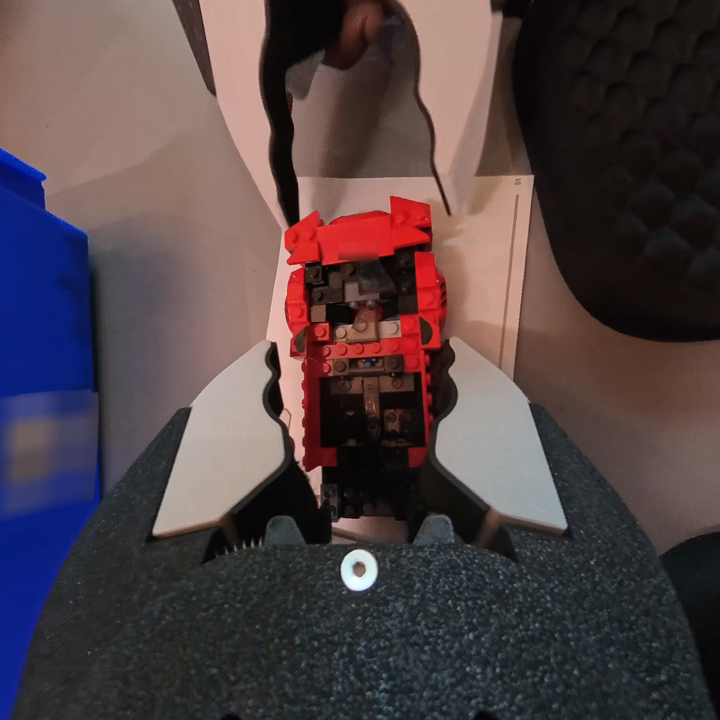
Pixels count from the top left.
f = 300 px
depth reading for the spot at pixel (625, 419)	128mm
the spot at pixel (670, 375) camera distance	127mm
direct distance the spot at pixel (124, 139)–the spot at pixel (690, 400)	351mm
